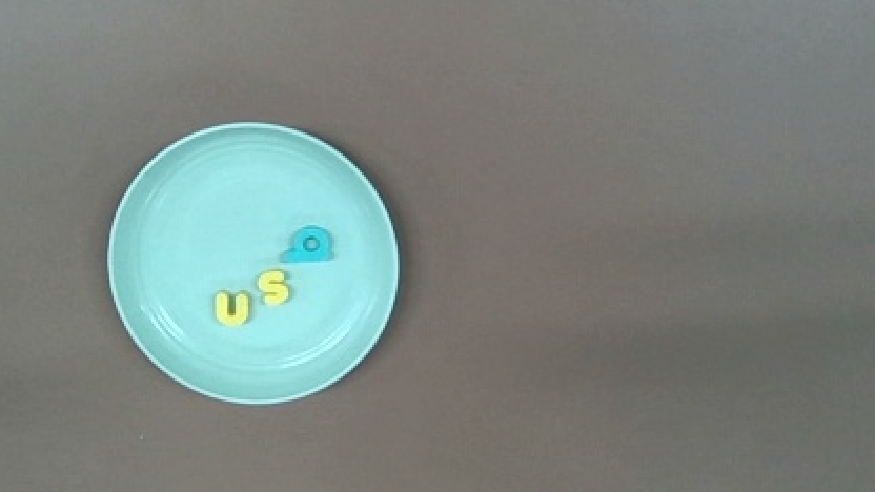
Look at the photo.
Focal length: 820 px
Operator: Would the yellow letter located at x=274, y=284 need to be nudged right or left to be horizontally centred in the image?
Robot: right
Operator: where is the blue plate located at x=251, y=242 relative to the yellow letter located at x=274, y=284 in camera left/right, up/down, forward/back terms? Use meters. Use signs: + is left and up and forward.
Robot: (0.016, 0.030, -0.001)
Operator: From what you can see, is the blue plate located at x=251, y=242 narrow enough to fit between fingers opened to 0.3 m? (yes/no)
Robot: Yes
